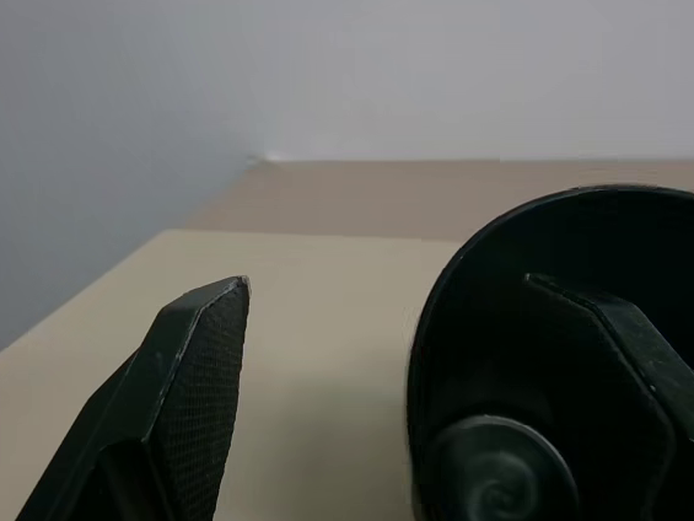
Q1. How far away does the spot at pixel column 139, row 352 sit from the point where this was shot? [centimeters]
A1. Estimated at 6.6 centimeters.

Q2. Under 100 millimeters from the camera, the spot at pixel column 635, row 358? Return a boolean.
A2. True

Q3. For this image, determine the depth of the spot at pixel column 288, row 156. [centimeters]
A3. It's roughly 57.4 centimeters from the lens.

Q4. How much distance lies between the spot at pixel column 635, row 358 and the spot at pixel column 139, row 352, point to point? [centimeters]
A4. Roughly 6.8 centimeters in a straight line.

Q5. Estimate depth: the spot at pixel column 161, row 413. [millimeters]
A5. The camera is 59 millimeters from the spot at pixel column 161, row 413.

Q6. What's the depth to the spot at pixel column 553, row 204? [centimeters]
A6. Roughly 9.8 centimeters.

